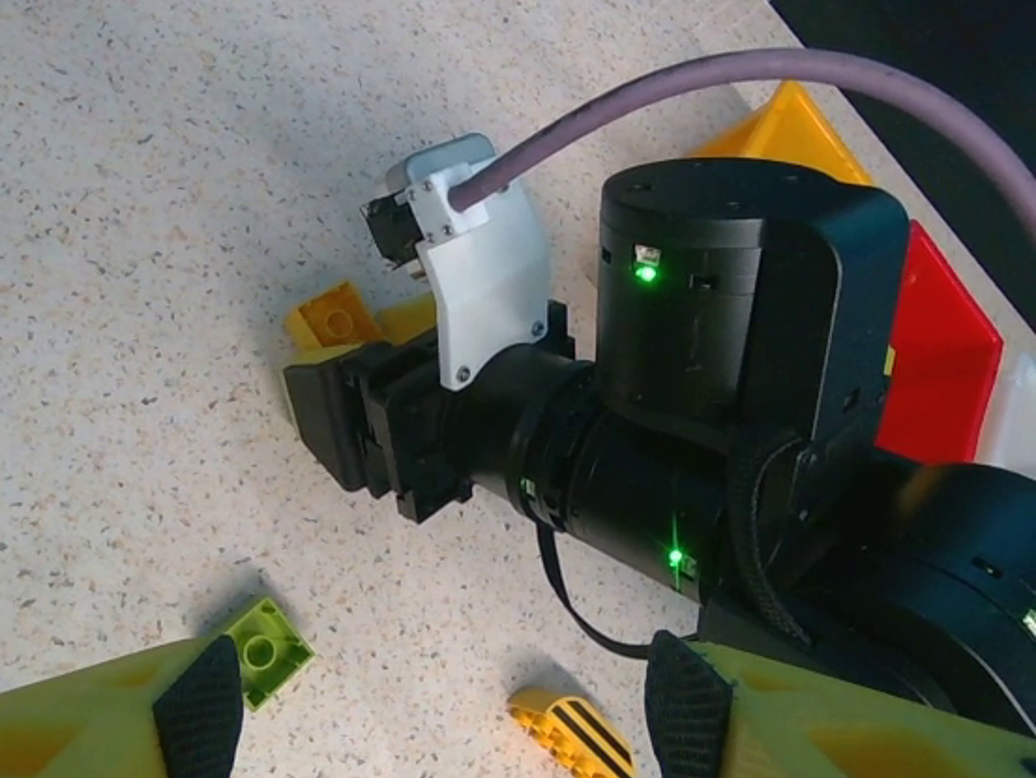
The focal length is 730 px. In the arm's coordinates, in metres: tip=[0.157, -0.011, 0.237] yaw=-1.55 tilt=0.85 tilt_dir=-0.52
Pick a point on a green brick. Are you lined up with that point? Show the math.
Green brick: at (265, 647)
Where the gripper would land if it went straight down: (158, 608)
Error right in the image: about 0.038 m
Error up in the image: about -0.014 m
Image right, in the arm's axes = (cos(yaw), sin(yaw)) = (cos(-1.55), sin(-1.55)) = (0.021, -1.000)
Image up, in the arm's axes = (-sin(yaw), cos(yaw)) = (1.000, 0.021)
Move = error right * image right + error up * image up = 0.038 * (0.021, -1.000) + (-0.014) * (1.000, 0.021) = (-0.013, -0.038) m
New position = tip + move = (0.157, -0.011) + (-0.013, -0.038) = (0.144, -0.049) m
Length of the move = sqrt((-0.013)^2 + (-0.038)^2) = 0.040 m
Lined up (within 0.02 m)? 0.040 >= 0.02, so no
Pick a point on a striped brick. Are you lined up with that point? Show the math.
Striped brick: at (572, 741)
Where the gripper would land if it went straight down: (158, 608)
Error right in the image: about 0.181 m
Error up in the image: about -0.059 m
Image right, in the arm's axes = (cos(yaw), sin(yaw)) = (cos(-1.55), sin(-1.55)) = (0.021, -1.000)
Image up, in the arm's axes = (-sin(yaw), cos(yaw)) = (1.000, 0.021)
Move = error right * image right + error up * image up = 0.181 * (0.021, -1.000) + (-0.059) * (1.000, 0.021) = (-0.055, -0.182) m
New position = tip + move = (0.157, -0.011) + (-0.055, -0.182) = (0.102, -0.193) m
Length of the move = sqrt((-0.055)^2 + (-0.182)^2) = 0.190 m
Lined up (within 0.02 m)? 0.190 >= 0.02, so no
